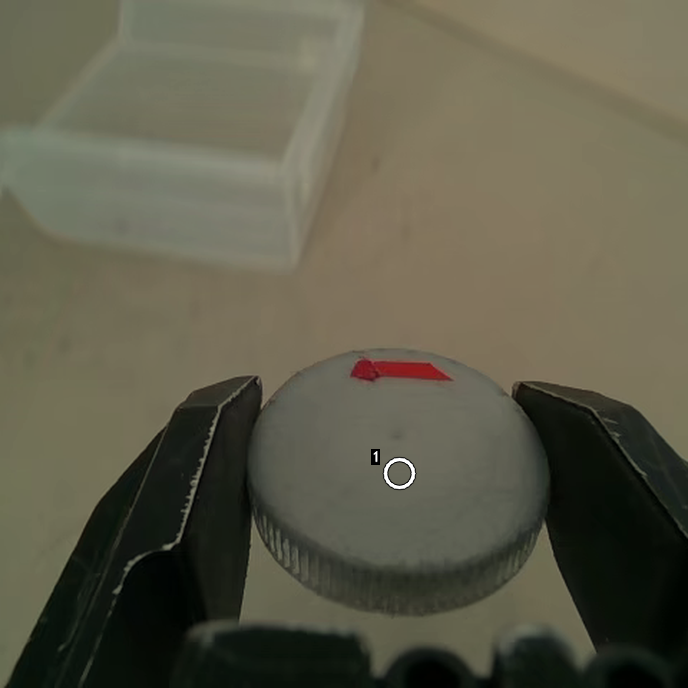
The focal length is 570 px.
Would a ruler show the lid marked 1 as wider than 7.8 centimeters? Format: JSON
{"result": false}
